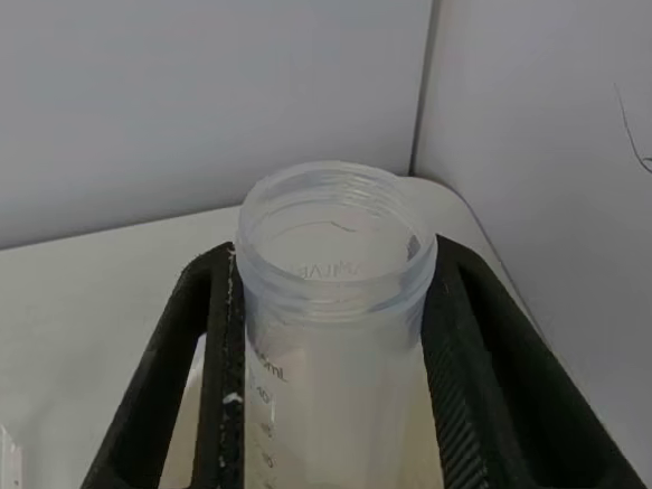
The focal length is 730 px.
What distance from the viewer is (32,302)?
11.39 inches

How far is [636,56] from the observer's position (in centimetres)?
19.8

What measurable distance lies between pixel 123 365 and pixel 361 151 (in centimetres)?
15.1

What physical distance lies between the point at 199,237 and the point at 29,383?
9.4cm

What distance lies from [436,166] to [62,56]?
17.2cm

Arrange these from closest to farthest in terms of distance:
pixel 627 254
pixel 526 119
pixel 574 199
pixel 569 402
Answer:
pixel 569 402, pixel 627 254, pixel 574 199, pixel 526 119

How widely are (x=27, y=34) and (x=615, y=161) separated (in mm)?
201

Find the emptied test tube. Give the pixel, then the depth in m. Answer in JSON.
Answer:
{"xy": [330, 334], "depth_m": 0.112}

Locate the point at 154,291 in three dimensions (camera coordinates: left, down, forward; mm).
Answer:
(70, 19, 294)

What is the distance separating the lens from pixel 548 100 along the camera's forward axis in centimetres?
24.3

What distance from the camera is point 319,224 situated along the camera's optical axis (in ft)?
0.417

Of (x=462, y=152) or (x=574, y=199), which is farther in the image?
(x=462, y=152)

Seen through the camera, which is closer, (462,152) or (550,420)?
(550,420)

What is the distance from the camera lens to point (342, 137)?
1.110 ft

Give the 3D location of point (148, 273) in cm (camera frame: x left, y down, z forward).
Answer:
(7.5, 1.2, 30.0)

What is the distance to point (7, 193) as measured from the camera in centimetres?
30.4

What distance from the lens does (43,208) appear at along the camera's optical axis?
0.316 meters

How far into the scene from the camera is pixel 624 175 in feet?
0.697
